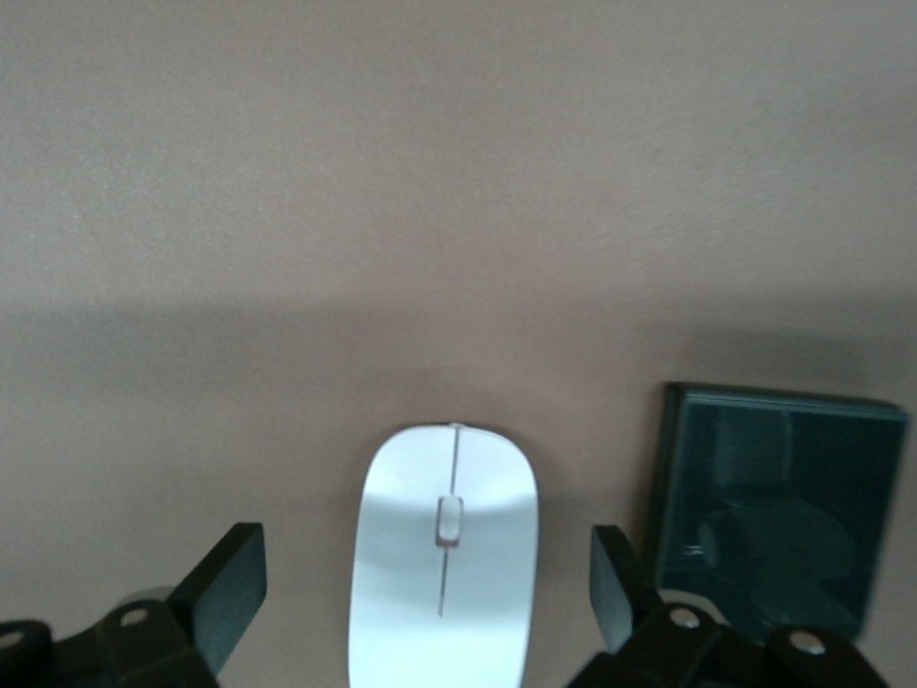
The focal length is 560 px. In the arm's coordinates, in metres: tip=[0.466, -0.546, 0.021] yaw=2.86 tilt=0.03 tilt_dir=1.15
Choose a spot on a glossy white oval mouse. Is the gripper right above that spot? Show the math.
Glossy white oval mouse: pixel (446, 564)
Going straight down, the gripper lands at: (429, 554)
Gap right in the picture ≈ 0.005 m
Gap up in the picture ≈ -0.003 m
Picture right, in the arm's axes = (cos(yaw), sin(yaw)) = (cos(2.86), sin(2.86)) = (-0.961, 0.278)
Picture up, in the arm's axes = (-sin(yaw), cos(yaw)) = (-0.278, -0.961)
Move = gap right · picture right + gap up · picture up = 0.005 · (-0.961, 0.278) + (-0.003) · (-0.278, -0.961) = (-0.004, 0.004) m
New position = tip + move = (0.466, -0.546) + (-0.004, 0.004) = (0.462, -0.542) m
Distance to move = √((-0.004)² + 0.004²) = 0.006 m
Lined up (within 0.02 m)? 0.006 < 0.02, so yes
